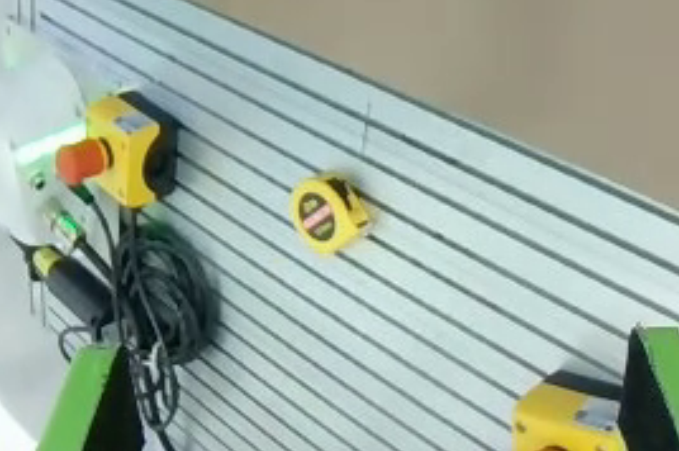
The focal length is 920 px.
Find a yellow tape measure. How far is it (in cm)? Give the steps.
Position in the image: (328, 209)
Edges: (307, 181), (348, 242)
Apparent size = √((348 - 307)² + (242 - 181)²) = 73 px
Physical size ≈ 5.5 cm
Depth = focal length · physical size / apparent size = 920 · 5.5 / 73 = 69.3 cm
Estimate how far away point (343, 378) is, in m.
0.753
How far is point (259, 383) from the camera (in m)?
0.842
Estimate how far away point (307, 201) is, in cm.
69.6
